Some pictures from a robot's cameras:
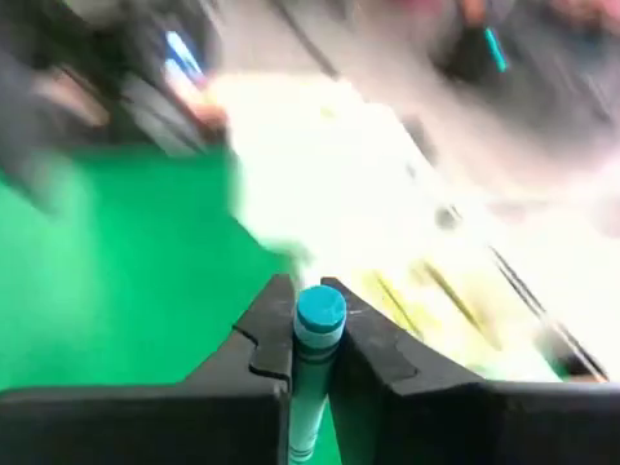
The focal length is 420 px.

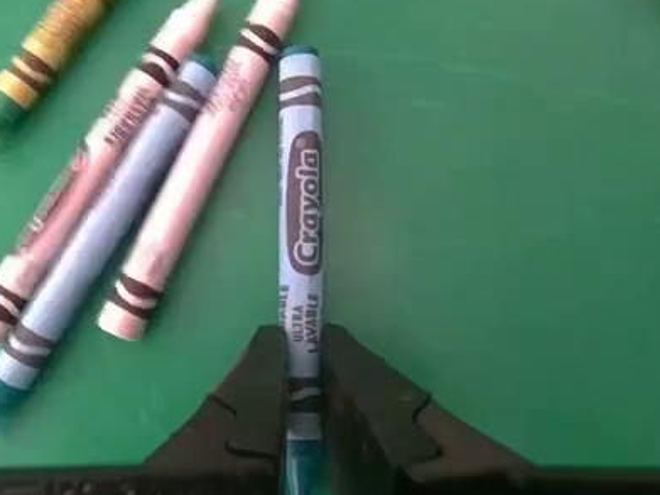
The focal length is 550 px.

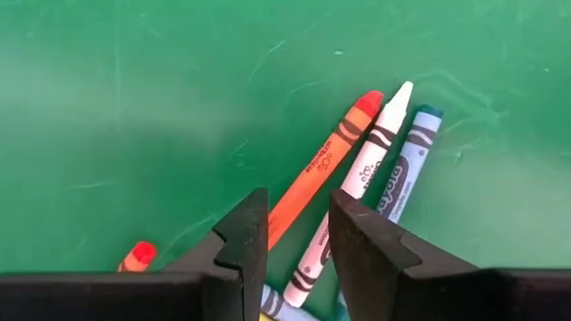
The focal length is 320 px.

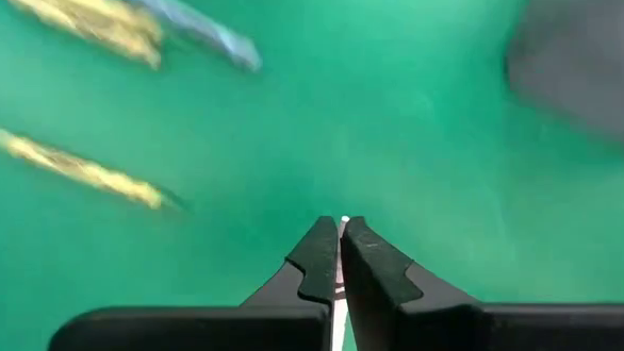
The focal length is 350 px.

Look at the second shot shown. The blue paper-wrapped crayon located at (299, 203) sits 0.1 meters from the camera.
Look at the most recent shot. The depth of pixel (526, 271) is 0.2 meters.
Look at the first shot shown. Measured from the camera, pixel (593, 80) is 2.9 meters away.
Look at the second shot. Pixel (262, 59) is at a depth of 0.1 meters.
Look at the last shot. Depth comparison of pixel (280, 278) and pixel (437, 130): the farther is pixel (437, 130).
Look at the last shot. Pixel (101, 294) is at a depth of 0.2 meters.
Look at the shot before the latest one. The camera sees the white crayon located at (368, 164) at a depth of 0.1 meters.
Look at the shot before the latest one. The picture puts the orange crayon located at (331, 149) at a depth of 0.1 meters.
